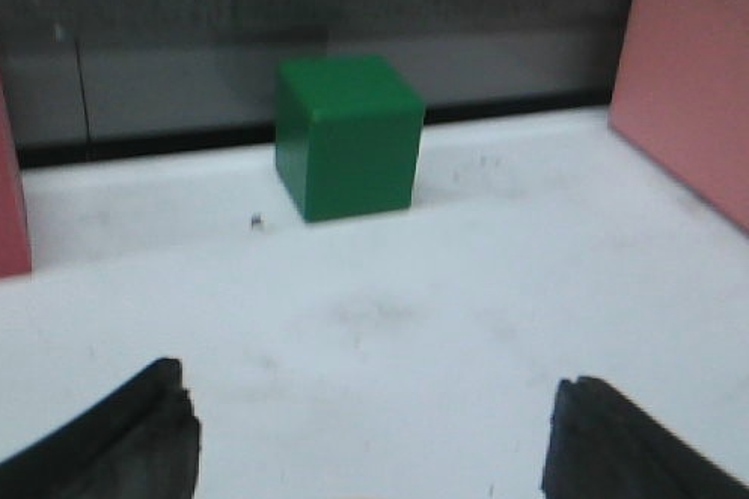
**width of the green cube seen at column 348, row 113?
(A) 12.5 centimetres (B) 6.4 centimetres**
B

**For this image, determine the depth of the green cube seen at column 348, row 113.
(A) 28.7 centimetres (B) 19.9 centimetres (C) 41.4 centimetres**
A

